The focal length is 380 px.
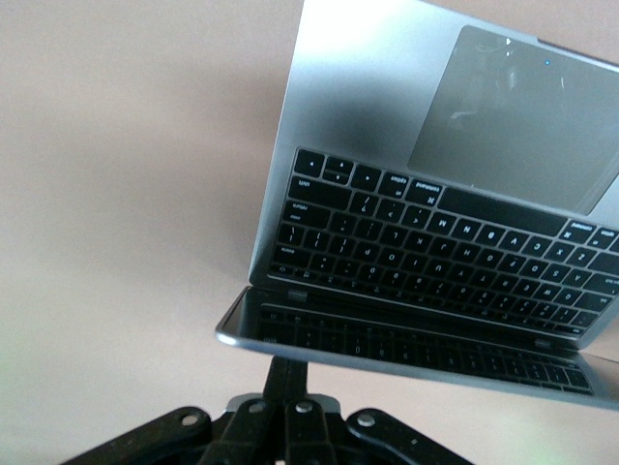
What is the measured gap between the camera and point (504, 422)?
1.307 feet

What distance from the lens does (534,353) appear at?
297mm

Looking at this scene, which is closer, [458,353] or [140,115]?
[140,115]

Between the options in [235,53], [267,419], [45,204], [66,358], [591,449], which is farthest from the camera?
[591,449]

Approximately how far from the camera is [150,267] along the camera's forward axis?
11.50 inches

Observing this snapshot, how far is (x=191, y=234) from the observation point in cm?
27.6

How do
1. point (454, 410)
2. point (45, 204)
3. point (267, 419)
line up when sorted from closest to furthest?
1. point (267, 419)
2. point (45, 204)
3. point (454, 410)

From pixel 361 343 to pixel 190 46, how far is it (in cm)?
20.9

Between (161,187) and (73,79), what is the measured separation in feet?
0.258

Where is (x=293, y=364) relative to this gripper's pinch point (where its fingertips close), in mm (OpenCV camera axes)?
(3, -11, -13)

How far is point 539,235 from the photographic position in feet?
0.874

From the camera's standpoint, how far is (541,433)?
410mm

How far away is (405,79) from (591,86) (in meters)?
0.107

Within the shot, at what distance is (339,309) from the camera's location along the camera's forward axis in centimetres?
29.1

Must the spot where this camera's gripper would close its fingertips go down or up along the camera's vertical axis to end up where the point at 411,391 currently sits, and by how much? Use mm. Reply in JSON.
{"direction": "down", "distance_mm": 92}

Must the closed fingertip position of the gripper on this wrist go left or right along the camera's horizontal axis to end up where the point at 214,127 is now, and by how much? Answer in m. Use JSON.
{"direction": "left", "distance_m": 0.051}

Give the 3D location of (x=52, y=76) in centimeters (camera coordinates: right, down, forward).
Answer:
(-15.3, -9.4, 21.9)

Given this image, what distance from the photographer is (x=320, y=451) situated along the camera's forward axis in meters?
0.090

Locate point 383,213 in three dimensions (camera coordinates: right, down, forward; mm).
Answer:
(49, -16, 257)

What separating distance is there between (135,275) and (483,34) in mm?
288

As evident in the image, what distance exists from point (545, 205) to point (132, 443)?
26.9 centimetres

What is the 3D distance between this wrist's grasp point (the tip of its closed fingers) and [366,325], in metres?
0.121

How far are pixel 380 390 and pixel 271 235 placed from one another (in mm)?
207

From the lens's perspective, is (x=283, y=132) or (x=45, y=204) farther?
(x=45, y=204)

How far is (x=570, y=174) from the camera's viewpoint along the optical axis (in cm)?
24.1

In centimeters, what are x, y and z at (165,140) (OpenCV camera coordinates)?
(-9.4, -6.1, 23.8)
